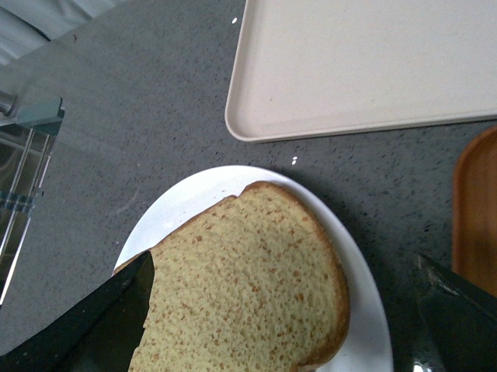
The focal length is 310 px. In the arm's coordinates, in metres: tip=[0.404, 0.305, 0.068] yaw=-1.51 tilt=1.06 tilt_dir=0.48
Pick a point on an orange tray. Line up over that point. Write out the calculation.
Orange tray: at (475, 172)
Where the gripper would land: (347, 279)
Error right in the image: about 0.063 m
Error up in the image: about 0.048 m
Image right, in the arm's axes = (cos(yaw), sin(yaw)) = (cos(-1.51), sin(-1.51)) = (0.061, -0.998)
Image up, in the arm's axes = (-sin(yaw), cos(yaw)) = (0.998, 0.061)
Move = error right * image right + error up * image up = 0.063 * (0.061, -0.998) + 0.048 * (0.998, 0.061) = (0.052, -0.060) m
Target = tip + move = (0.404, 0.305) + (0.052, -0.060) = (0.456, 0.245) m
Length of the move = sqrt(0.052^2 + (-0.060)^2) = 0.079 m
Already lined up (within 0.02 m)? 0.079 >= 0.02, so no
